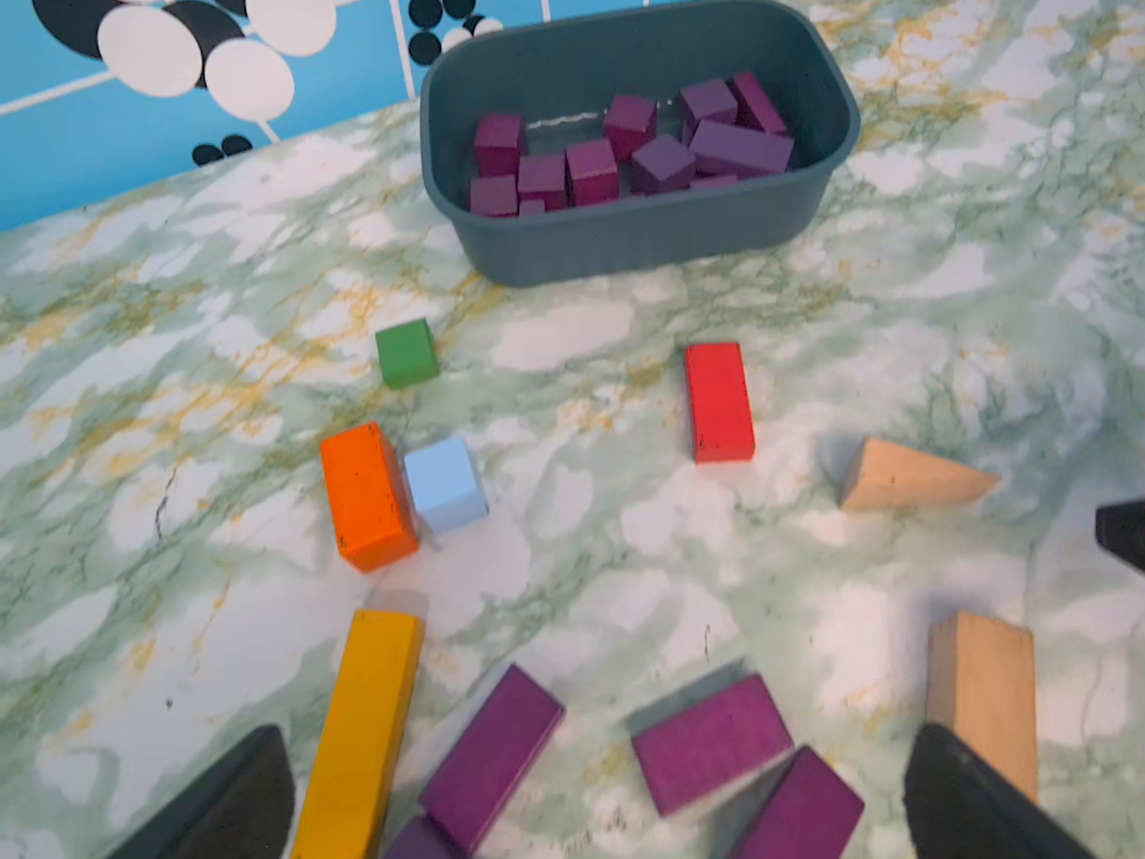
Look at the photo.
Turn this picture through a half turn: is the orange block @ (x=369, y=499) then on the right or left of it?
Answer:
right
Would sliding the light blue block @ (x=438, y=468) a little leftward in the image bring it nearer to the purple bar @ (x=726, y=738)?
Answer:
no
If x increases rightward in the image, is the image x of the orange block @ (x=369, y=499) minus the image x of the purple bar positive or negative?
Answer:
negative
